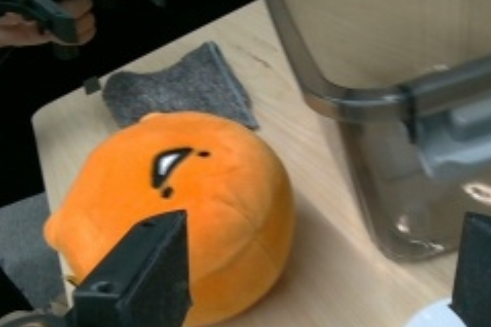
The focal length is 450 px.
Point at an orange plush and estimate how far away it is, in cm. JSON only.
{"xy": [187, 161], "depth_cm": 21.4}
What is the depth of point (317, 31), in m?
0.36
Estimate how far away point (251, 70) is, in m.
0.50
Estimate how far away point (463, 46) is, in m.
0.38
